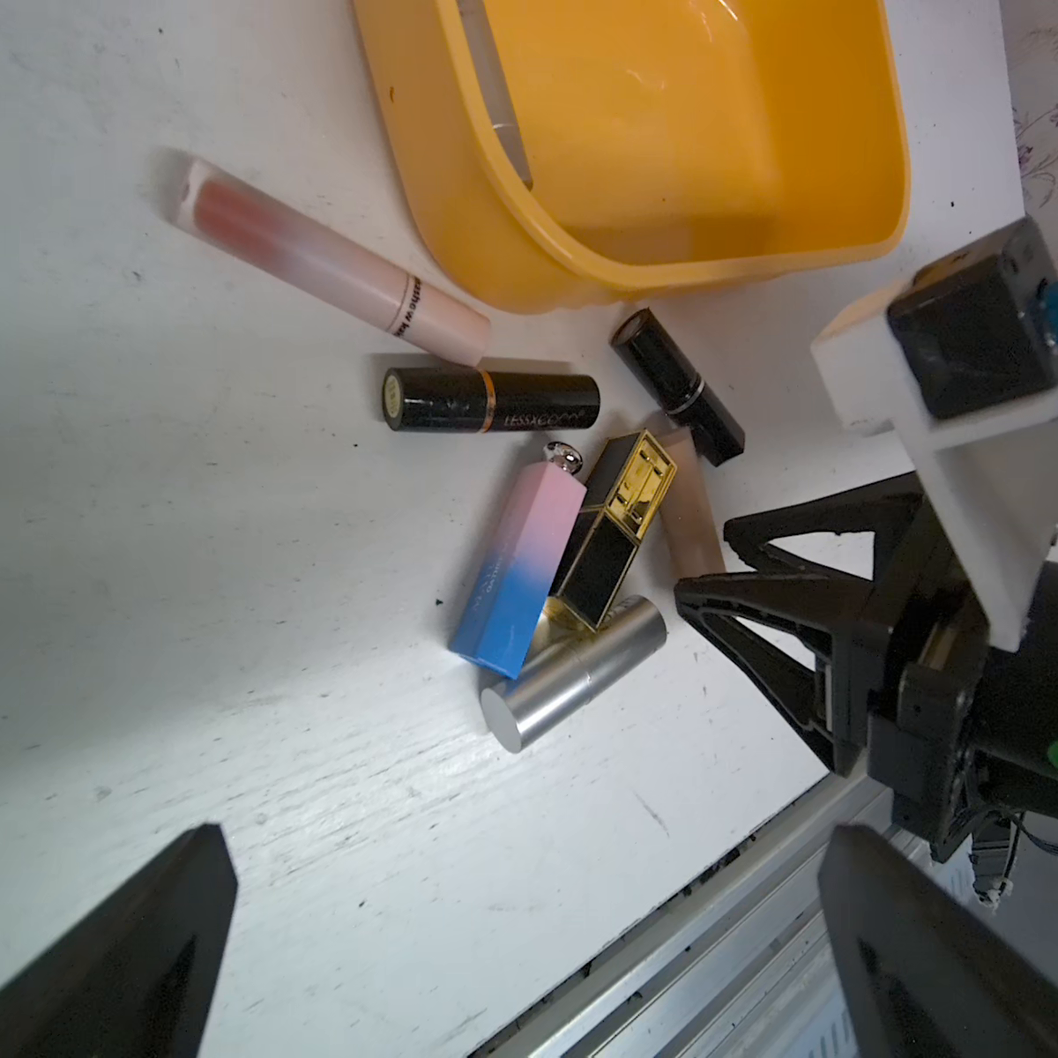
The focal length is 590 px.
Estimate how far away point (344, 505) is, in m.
0.185
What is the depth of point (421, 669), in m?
0.197
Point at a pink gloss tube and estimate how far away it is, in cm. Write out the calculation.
Position in the image: (229, 214)
Edges: (317, 297), (348, 239)
Size in the image = sqrt((348 - 317)^2 + (297 - 239)^2) = 66 px
Real size ≈ 1.8 cm
Depth = focal length * real size / size in the image = 590 * 1.8 / 66 = 16.1 cm
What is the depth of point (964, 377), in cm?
13.6
